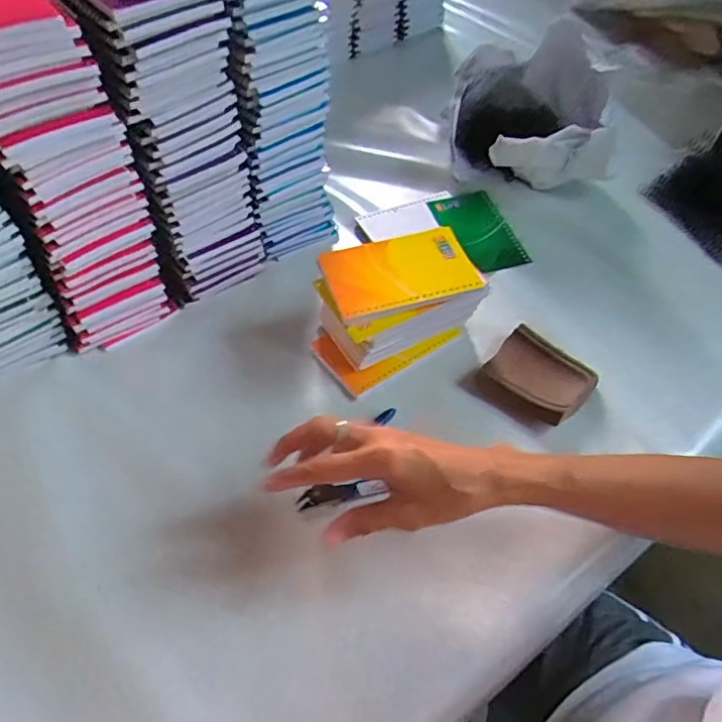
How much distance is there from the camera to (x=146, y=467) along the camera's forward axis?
48.1 cm

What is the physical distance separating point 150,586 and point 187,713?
0.090 m

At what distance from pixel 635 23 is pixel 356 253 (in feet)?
2.538

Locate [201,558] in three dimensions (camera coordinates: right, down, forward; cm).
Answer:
(-12.1, 14.9, 43.2)

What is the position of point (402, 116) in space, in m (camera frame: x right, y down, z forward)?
(0.062, -0.361, 0.843)

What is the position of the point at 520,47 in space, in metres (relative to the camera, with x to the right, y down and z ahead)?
(0.293, -0.574, 1.046)

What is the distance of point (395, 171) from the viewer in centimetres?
75.7

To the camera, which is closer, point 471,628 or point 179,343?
point 471,628

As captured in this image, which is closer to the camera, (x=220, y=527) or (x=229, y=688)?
(x=229, y=688)

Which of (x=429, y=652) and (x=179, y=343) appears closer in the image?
(x=429, y=652)

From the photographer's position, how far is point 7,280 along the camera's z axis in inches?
18.26

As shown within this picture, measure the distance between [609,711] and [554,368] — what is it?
11.07 inches

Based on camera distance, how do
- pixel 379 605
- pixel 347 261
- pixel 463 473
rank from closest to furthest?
pixel 463 473 → pixel 379 605 → pixel 347 261

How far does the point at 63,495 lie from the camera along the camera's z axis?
18.07 inches

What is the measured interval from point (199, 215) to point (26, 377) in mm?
220

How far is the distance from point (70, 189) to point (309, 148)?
0.794 feet

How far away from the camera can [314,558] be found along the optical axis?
43.1cm

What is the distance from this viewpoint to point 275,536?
0.441m

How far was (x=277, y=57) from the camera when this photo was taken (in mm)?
486

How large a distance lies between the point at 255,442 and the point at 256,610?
0.458 feet

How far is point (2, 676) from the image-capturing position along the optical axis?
380 mm

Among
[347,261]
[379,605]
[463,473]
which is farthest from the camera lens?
[347,261]

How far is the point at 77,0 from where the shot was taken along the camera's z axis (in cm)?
41.0
